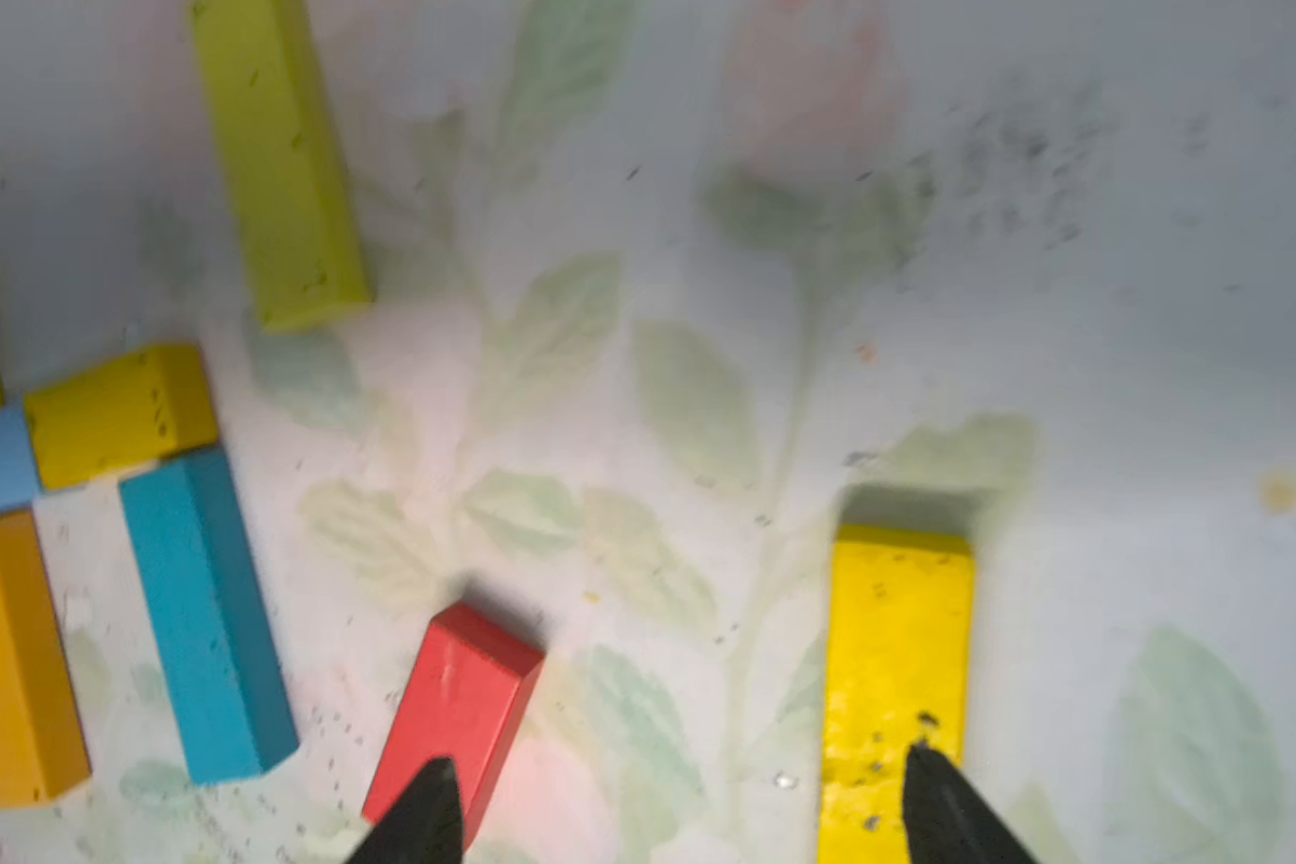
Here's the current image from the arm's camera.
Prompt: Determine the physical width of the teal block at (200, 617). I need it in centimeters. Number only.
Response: 3.4

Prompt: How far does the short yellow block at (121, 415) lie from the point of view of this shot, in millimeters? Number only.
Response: 220

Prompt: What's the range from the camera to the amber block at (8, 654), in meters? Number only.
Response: 0.242

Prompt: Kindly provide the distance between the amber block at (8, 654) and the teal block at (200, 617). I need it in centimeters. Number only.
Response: 8.7

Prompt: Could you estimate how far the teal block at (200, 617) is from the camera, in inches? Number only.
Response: 8.5

